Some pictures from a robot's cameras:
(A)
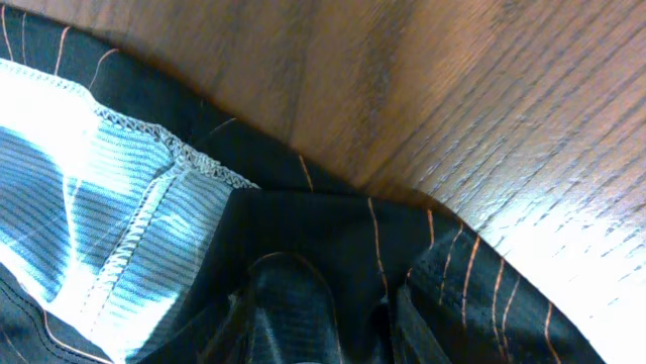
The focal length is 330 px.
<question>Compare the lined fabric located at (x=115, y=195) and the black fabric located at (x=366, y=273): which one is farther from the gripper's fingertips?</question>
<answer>the lined fabric</answer>
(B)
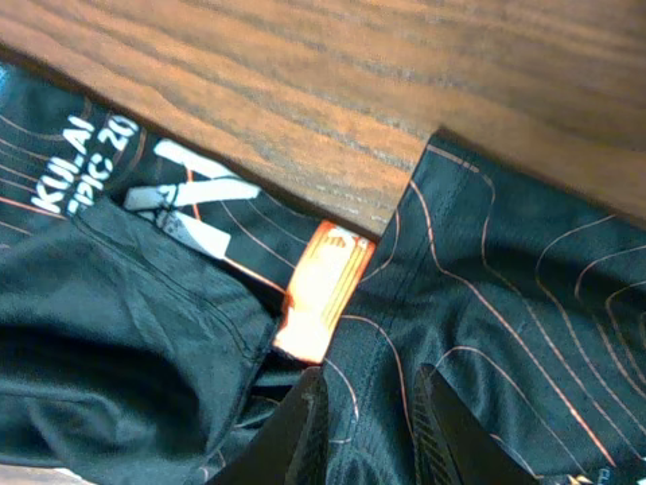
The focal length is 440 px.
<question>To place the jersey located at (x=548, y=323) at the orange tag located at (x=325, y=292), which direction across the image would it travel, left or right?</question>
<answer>left</answer>
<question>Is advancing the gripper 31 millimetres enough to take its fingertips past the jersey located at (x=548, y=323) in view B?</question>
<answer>nope</answer>
